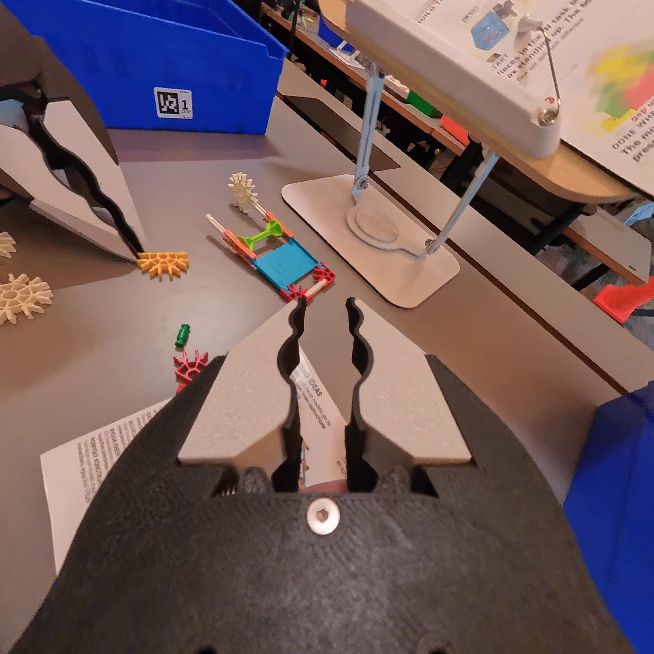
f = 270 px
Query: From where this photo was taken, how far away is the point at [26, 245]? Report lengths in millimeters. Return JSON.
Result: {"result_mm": 203}
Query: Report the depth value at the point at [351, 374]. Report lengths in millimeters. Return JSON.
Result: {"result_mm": 232}
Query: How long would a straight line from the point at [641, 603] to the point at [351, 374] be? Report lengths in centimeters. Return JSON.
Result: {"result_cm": 18.8}
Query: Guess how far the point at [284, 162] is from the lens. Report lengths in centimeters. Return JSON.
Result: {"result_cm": 39.2}
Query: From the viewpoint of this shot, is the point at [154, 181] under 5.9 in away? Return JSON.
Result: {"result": false}
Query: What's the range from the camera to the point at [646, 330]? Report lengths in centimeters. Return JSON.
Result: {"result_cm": 253.1}
